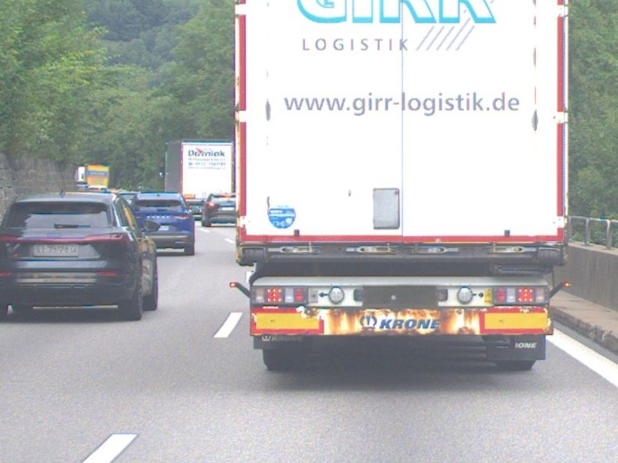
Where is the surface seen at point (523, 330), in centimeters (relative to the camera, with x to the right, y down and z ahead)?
(161, 74, 1935)

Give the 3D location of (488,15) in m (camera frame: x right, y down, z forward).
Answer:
(1.33, -1.59, 19.10)

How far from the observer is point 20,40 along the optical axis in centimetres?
4979

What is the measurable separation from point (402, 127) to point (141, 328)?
11.3 meters

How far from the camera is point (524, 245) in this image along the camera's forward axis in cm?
1912

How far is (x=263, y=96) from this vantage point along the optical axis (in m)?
19.2

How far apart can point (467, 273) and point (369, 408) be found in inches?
165

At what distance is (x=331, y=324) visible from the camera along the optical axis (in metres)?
19.5

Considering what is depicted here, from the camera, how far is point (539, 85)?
62.7ft

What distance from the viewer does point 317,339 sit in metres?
19.3

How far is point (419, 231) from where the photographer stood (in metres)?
19.2

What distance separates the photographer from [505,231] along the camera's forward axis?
19182 millimetres

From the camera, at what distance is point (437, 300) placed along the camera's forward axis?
19.6 meters

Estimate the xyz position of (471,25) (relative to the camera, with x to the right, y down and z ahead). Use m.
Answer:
(1.21, -1.52, 19.13)
